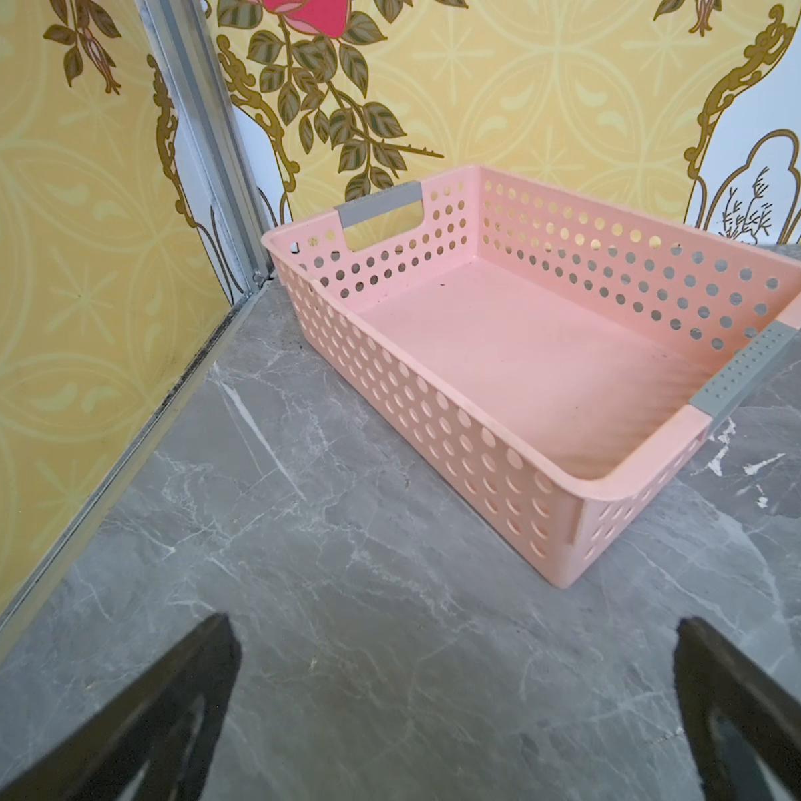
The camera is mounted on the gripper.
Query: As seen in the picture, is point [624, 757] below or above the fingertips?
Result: Below
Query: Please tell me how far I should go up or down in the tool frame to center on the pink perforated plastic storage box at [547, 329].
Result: Down 3.6 cm
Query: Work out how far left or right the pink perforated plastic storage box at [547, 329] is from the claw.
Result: Right 8.2 cm
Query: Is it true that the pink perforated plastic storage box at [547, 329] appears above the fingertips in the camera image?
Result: Yes
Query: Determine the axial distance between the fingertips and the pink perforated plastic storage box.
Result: 28.0 cm
